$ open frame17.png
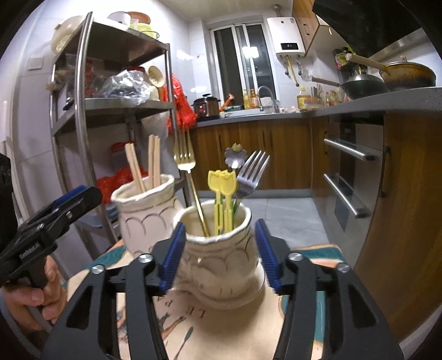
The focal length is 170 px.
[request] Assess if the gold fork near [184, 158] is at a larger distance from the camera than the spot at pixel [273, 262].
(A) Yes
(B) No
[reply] A
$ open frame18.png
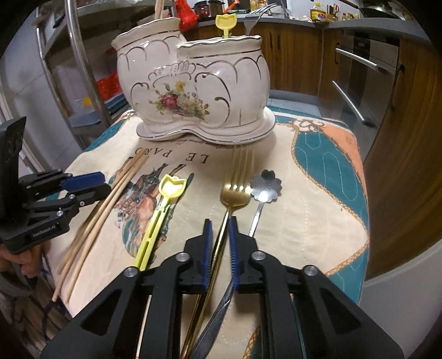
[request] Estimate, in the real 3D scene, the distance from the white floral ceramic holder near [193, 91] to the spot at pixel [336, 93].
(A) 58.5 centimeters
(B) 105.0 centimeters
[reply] B
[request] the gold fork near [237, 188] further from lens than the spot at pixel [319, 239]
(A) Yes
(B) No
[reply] A
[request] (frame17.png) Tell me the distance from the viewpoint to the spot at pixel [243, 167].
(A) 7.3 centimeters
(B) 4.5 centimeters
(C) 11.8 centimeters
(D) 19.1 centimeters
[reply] D
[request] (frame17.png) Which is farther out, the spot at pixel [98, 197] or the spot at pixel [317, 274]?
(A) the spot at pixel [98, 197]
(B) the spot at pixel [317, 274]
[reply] A
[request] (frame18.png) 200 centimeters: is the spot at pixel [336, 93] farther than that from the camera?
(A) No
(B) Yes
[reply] A
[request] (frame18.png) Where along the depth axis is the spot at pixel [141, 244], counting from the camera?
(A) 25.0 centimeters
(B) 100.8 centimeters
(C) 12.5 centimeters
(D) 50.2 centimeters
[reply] C
